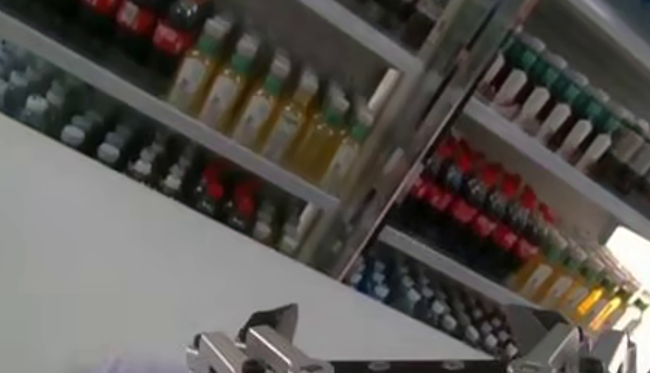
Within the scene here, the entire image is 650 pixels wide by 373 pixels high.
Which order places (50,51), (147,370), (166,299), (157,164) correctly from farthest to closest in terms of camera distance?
(157,164), (50,51), (166,299), (147,370)

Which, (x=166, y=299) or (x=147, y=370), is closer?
(x=147, y=370)

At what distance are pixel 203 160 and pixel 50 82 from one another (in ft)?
1.19

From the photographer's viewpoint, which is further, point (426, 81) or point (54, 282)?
point (426, 81)

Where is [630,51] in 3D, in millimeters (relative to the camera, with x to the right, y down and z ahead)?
(743, -328, 1173)

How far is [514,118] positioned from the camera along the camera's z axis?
1.20m

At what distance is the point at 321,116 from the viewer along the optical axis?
113.6 centimetres

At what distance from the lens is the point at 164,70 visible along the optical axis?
3.525 ft

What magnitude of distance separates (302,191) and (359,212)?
0.473ft

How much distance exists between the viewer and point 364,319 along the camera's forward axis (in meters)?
0.59

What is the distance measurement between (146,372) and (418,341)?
35.3cm

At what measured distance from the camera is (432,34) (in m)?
1.11

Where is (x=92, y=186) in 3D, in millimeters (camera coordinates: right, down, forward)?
(-224, 0, 517)

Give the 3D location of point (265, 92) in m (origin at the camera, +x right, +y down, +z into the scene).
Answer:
(-0.123, -0.198, 1.097)

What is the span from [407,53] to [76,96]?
758mm

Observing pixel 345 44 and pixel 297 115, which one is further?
pixel 345 44

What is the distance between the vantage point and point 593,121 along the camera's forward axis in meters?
1.22

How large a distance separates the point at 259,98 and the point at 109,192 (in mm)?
605

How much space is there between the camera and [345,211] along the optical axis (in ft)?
3.73

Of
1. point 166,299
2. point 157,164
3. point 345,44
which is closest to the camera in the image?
point 166,299

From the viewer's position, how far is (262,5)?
131.5 cm

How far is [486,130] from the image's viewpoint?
1481 millimetres

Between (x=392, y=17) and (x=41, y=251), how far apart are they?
899mm
